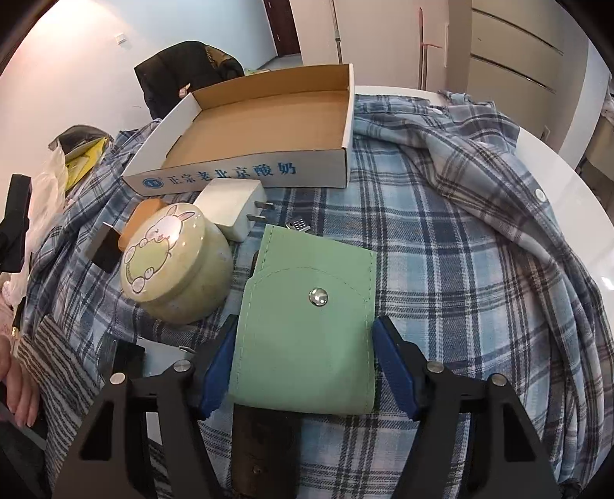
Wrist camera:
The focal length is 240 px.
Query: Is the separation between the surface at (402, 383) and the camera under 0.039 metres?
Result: No
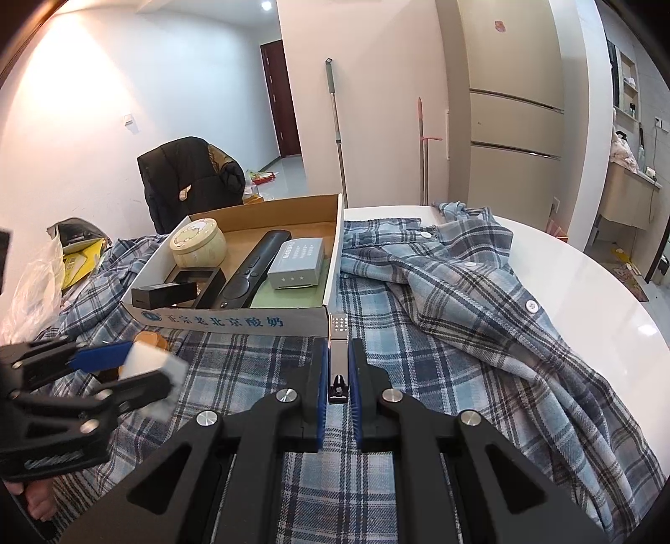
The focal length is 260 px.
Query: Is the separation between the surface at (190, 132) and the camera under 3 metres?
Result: Yes
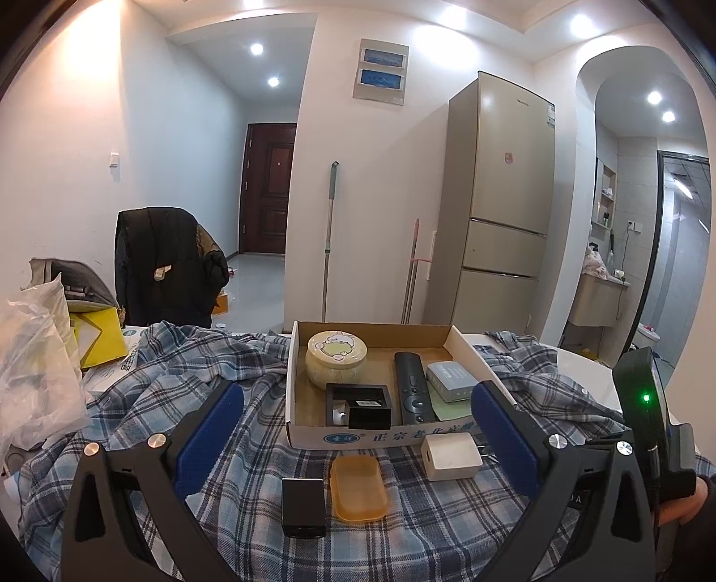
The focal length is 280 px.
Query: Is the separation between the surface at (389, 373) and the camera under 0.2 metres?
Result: No
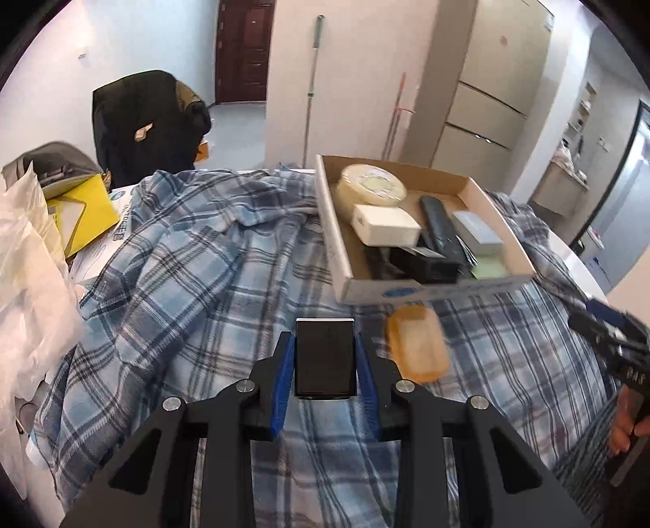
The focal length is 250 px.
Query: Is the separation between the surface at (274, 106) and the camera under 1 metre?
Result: No
